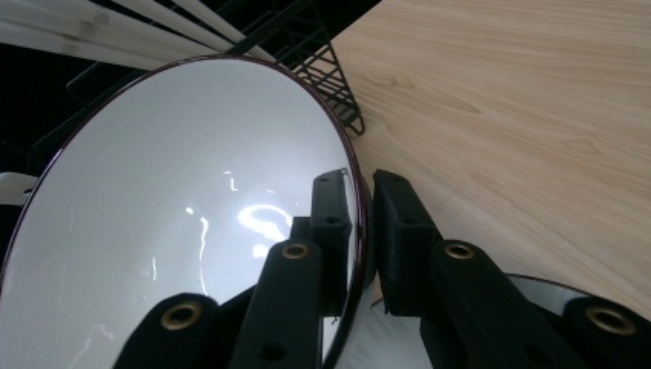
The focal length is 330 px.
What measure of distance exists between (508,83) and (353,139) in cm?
13.7

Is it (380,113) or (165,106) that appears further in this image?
(380,113)

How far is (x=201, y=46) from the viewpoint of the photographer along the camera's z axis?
0.586 feet

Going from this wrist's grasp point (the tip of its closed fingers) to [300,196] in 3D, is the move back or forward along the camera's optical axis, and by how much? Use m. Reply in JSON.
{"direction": "forward", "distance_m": 0.058}

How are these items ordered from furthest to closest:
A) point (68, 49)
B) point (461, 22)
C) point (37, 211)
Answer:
1. point (461, 22)
2. point (37, 211)
3. point (68, 49)

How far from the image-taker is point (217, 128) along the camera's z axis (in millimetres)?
177

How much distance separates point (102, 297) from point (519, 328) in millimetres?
185

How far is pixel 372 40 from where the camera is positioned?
392mm

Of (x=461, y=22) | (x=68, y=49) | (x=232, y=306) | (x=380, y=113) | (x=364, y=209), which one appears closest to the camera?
(x=232, y=306)

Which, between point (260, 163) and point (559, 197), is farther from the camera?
point (559, 197)

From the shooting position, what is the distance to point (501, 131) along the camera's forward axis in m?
0.250

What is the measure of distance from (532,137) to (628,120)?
56 mm

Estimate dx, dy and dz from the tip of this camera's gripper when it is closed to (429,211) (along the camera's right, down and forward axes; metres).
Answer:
(0.064, 0.013, 0.120)

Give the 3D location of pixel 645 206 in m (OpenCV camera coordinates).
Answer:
(0.179, 0.013, 0.185)

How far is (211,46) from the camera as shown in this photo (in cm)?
18.4

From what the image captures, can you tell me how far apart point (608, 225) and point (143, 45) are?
0.259m

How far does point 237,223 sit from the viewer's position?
0.187m

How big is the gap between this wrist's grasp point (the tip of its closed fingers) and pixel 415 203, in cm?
3.0

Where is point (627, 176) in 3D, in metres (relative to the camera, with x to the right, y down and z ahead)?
(0.181, -0.005, 0.198)

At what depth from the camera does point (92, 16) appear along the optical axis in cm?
12.6

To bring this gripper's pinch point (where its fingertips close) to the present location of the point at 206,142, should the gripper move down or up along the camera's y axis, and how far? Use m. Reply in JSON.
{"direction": "up", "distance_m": 0.029}

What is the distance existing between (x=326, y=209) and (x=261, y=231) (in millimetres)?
104

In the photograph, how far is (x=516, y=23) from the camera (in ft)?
1.039

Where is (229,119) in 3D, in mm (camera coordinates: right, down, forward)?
(-49, -33, 173)

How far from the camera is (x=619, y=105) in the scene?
0.227 meters

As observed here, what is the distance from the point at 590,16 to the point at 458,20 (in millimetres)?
114

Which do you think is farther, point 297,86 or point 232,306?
point 297,86
